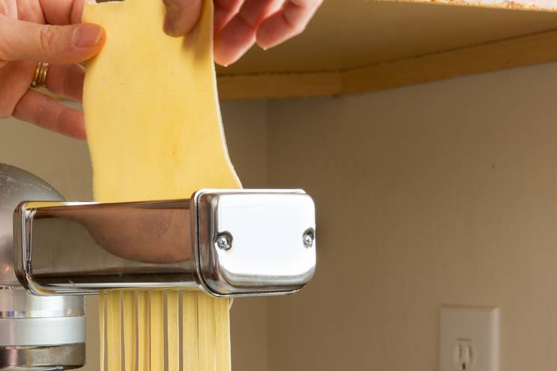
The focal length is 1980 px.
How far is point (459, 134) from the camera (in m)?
1.630
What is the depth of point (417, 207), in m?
1.682
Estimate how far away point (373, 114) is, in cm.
172.8
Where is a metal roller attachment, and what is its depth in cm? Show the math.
Position in the image: (170, 242)
Endpoints: (16, 250), (314, 238)
Size in the image = √((314 - 16)² + (250 - 238)²) = 298 px
Real size ≈ 16.0 cm
Distance = focal length · real size / size in the image = 1980 · 16.0 / 298 = 106.3 cm
